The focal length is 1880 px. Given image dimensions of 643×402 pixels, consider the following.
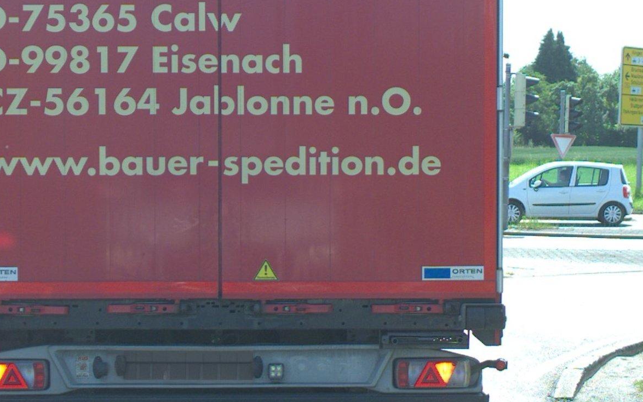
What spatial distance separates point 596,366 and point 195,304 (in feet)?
19.9

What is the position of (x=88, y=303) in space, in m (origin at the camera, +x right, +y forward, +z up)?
(-1.04, 8.37, -0.46)

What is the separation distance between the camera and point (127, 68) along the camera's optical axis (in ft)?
27.2

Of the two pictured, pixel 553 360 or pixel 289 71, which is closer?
pixel 289 71

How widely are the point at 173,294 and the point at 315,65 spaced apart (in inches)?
47.4

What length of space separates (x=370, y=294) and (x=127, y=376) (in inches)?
104

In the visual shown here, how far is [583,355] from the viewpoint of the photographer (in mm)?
15522

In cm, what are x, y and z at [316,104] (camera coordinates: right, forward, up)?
(-2, 846, 43)

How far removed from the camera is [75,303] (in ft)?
27.4

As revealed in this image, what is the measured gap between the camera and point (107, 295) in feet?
27.4

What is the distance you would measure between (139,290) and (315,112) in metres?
1.14

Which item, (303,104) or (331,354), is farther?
(331,354)

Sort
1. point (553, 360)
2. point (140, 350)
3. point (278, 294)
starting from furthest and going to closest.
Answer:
point (553, 360) → point (140, 350) → point (278, 294)

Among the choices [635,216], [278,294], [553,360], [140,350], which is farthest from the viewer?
[635,216]

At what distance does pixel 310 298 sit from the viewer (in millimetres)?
8377

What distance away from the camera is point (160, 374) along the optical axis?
8.56 m

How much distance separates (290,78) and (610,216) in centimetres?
3880

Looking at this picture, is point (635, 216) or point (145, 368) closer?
point (145, 368)

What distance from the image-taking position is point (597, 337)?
1741cm

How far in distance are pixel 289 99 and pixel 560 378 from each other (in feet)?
19.6

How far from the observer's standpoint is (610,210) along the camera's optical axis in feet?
152

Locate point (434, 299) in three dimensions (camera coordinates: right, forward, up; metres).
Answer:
(0.50, 8.39, -0.44)

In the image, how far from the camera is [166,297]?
8.39 m
